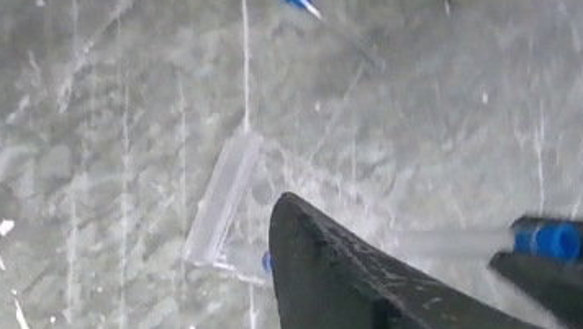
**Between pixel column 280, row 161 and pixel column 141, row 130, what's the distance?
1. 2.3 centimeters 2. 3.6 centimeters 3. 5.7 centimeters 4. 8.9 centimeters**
4.

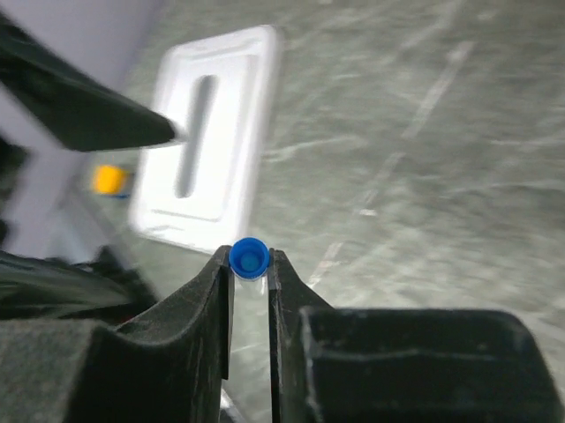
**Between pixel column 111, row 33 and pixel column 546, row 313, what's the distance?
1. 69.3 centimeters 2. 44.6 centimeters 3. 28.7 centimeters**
1.

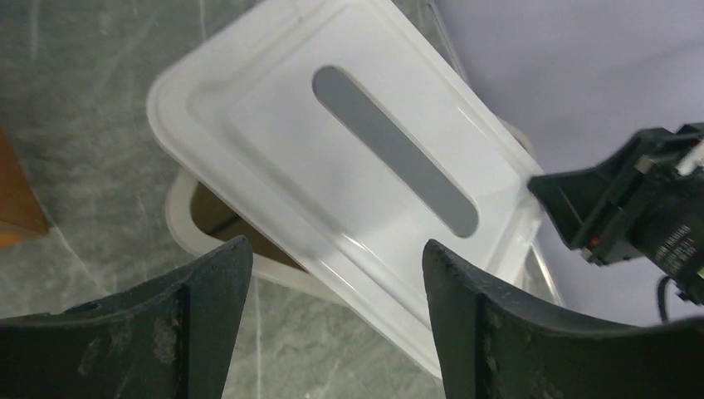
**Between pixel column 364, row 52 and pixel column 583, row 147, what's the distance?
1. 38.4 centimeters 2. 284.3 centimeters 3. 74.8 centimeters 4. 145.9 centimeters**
1.

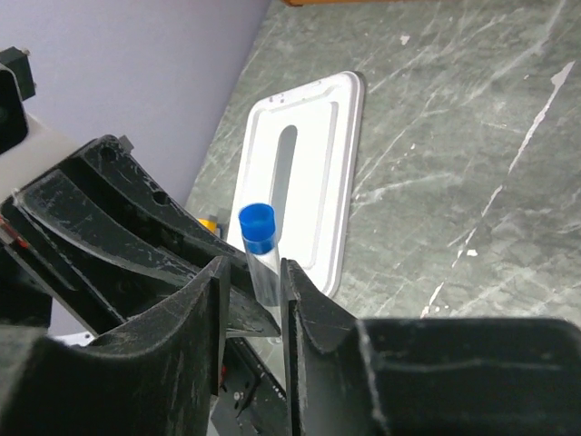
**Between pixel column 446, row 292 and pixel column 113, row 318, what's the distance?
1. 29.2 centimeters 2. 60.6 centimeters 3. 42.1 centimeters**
1.

